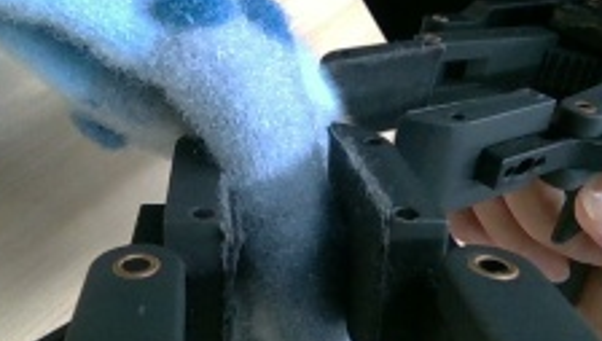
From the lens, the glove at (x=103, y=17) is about 8.4cm away.
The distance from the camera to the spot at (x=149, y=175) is 20.4cm.
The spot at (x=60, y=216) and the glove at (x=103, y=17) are 10.1cm apart.
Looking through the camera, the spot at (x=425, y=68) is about 17.5cm away.
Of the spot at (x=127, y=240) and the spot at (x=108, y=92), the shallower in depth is the spot at (x=108, y=92).
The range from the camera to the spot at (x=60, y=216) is 16.8cm.
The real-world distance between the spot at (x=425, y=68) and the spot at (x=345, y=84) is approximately 3.3cm.
